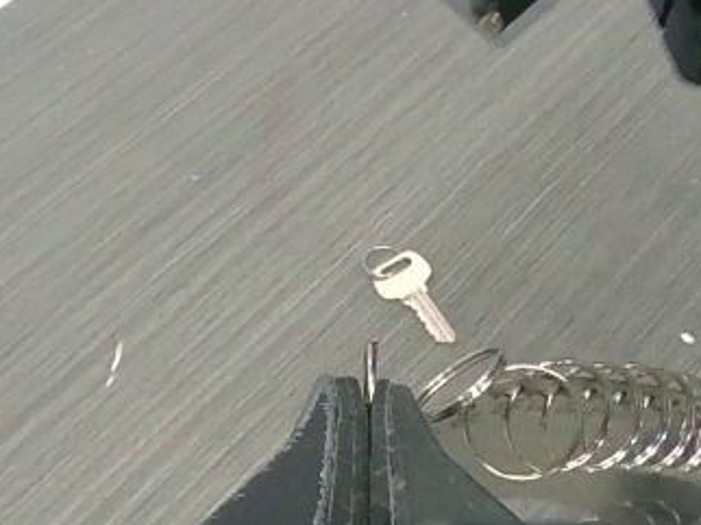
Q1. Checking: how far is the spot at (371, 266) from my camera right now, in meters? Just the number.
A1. 0.377

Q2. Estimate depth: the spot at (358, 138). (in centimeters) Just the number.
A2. 43.2

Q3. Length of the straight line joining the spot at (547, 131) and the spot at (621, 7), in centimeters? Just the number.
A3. 9.8

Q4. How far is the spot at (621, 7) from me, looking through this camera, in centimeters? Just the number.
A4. 44.8

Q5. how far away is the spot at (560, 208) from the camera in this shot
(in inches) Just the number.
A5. 14.7

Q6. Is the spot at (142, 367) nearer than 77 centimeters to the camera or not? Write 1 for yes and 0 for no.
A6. 1

